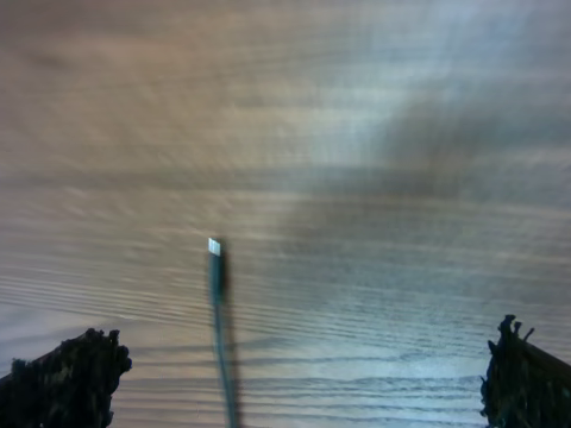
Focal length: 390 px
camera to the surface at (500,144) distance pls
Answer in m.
About 0.153 m.

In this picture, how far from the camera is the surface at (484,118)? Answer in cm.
It's 15.3 cm away.

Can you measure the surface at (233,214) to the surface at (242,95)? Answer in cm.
Around 5.9 cm, point to point.

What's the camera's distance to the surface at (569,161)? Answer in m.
0.146 m, roughly.

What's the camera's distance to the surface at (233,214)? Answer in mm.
That's 199 mm.

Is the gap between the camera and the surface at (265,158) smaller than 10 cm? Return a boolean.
False

